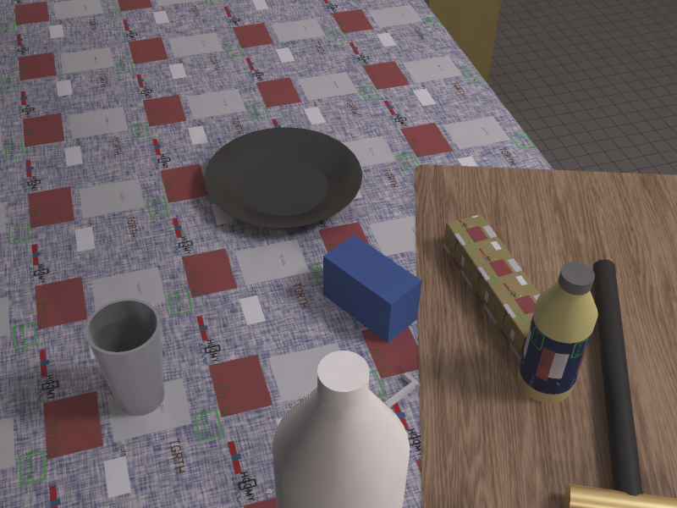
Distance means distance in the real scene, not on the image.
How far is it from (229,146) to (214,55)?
0.860 ft

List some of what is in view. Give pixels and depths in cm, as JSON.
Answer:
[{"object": "box", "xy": [493, 278], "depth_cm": 92.0}, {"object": "block", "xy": [371, 288], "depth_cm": 87.7}, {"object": "plate", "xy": [283, 177], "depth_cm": 109.2}, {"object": "bottle", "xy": [558, 335], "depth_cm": 78.0}]

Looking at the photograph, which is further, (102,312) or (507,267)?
(507,267)

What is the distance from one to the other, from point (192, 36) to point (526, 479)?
2.898 feet

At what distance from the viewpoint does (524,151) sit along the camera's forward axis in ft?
3.75

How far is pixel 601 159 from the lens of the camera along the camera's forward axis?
8.569 feet

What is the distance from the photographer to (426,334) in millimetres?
913

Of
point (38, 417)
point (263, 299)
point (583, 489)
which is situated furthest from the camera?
point (263, 299)

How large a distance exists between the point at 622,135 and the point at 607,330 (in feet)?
6.46

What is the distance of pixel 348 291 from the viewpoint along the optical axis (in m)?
0.91

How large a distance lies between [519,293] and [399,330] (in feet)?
0.44

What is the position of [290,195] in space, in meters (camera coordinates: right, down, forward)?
(-0.060, -0.074, 1.067)

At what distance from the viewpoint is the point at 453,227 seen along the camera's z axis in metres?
0.98

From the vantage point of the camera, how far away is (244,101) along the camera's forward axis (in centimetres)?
121.9

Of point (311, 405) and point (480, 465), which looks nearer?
point (311, 405)

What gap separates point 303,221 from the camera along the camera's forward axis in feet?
3.32

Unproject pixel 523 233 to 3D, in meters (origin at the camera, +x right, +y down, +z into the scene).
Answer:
(0.224, -0.025, 1.028)

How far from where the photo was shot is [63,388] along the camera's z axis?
0.86 m
